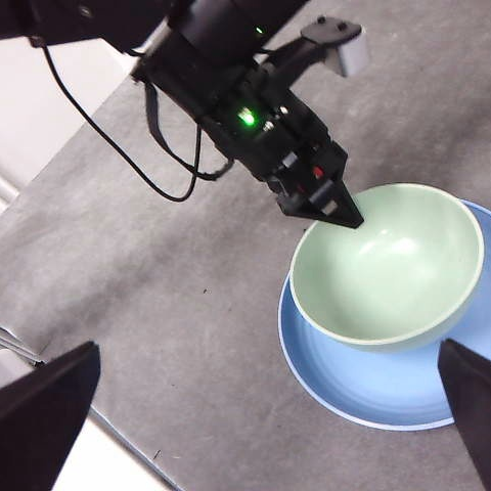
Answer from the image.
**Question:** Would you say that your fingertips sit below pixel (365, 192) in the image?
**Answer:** Yes.

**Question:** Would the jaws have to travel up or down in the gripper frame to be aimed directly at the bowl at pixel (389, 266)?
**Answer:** Down.

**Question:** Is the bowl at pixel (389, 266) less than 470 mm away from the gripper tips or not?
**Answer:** Yes.

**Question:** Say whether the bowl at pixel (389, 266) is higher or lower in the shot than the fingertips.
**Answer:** Higher.

